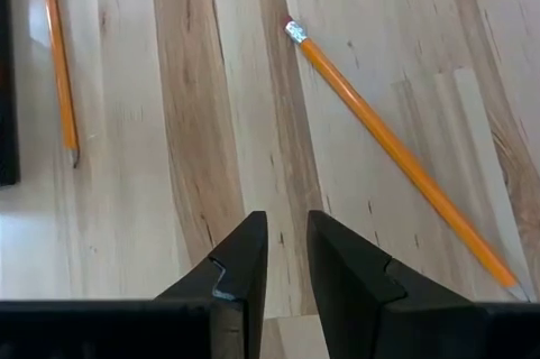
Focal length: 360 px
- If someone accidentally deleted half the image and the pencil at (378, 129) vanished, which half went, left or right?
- right
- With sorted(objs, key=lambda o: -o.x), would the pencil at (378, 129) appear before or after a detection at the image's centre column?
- before
